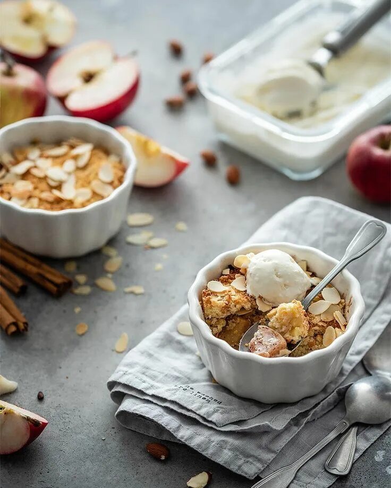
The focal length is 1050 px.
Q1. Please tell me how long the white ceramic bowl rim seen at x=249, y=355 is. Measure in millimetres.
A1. 98 mm

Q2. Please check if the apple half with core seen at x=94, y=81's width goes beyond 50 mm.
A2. yes

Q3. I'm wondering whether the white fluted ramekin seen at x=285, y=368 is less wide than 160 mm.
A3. yes

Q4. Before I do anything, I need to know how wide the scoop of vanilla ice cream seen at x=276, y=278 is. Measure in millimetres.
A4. 36 mm

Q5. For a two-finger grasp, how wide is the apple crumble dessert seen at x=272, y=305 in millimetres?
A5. 84 mm

